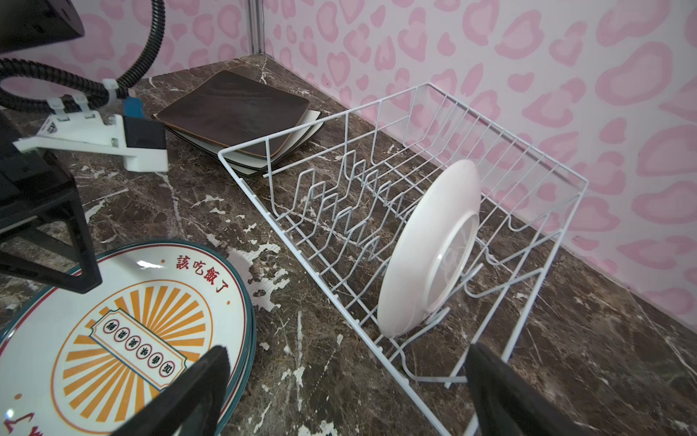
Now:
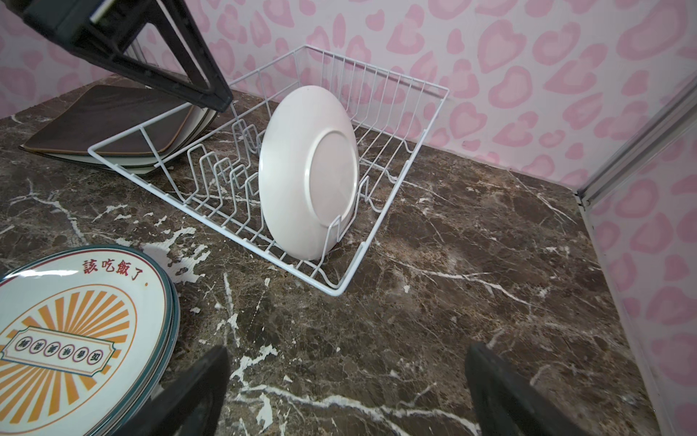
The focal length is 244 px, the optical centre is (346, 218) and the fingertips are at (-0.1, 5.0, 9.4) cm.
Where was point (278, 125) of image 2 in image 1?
[432, 200]
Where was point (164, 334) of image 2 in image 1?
[238, 372]
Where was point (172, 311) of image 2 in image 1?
[249, 346]
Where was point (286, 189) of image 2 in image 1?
[413, 269]
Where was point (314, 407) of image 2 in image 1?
out of view
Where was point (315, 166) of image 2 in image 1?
[447, 250]
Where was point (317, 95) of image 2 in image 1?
[471, 172]
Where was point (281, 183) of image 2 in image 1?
[412, 262]
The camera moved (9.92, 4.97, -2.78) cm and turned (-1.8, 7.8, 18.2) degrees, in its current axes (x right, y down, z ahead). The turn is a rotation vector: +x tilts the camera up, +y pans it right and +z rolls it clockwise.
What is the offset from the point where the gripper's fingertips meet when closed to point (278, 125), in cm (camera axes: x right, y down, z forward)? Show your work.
In image 1: (432, 200)
Lens distortion: small
Without the rotation = (432, 200) rotated by (1.8, -7.8, -18.2) degrees = (386, 173)
Shift in x = 386 - 278 = 108 px
Pixels from centre = 386 - 346 = 40 px
Depth = (focal length · move right - pixels from centre · move ahead) / shift = (244 · 9.92 - 40 · (-2.78)) / 108 = (2420.48 - (-111.2)) / 108 = 2531.68 / 108 = 23.4 cm
Right of the camera ≈ -6.5 cm
Down from the camera ≈ -8.4 cm
From the fingertips = (right, down, depth) - fingertips = (-6.5, -8.4, 23.4) - (-0.1, 5.0, 9.4) = (-6.4, -13.4, 14.0) cm
If I closed now, would that point be between the fingertips? no
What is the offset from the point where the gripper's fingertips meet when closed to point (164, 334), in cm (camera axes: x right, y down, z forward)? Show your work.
In image 1: (238, 372)
Lens distortion: small
Without the rotation = (238, 372) rotated by (1.8, -7.8, -18.2) degrees = (255, 402)
Shift in x = 255 - 164 = 91 px
Pixels from centre = 255 - 346 = -91 px
Depth = (focal length · move right - pixels from centre · move ahead) / shift = (244 · 9.92 - (-91) · (-2.78)) / 91 = (2420.48 - 252.98) / 91 = 2167.5 / 91 = 23.8 cm
Right of the camera ≈ -17.7 cm
Down from the camera ≈ 10.6 cm
From the fingertips = (right, down, depth) - fingertips = (-17.7, 10.6, 23.8) - (-0.1, 5.0, 9.4) = (-17.6, 5.6, 14.4) cm
If I closed now, would that point be between the fingertips? no
